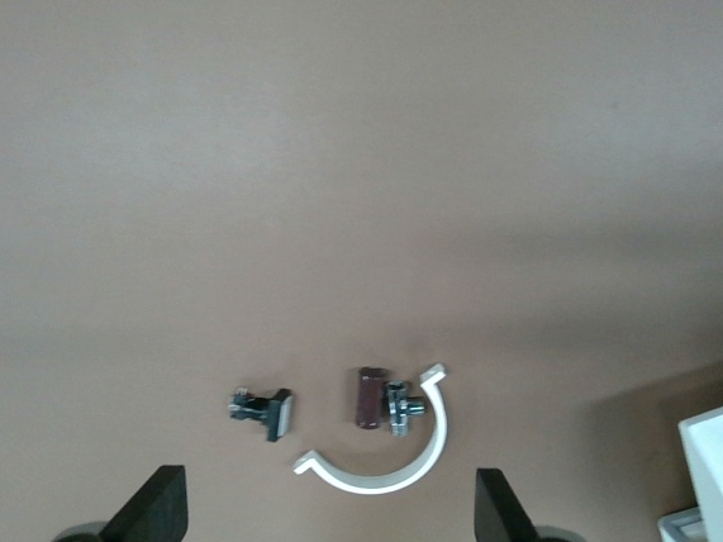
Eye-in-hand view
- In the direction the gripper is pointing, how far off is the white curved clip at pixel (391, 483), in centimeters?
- around 37 centimeters
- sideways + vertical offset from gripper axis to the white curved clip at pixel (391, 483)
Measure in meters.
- 0.04 meters to the right; 0.17 meters down
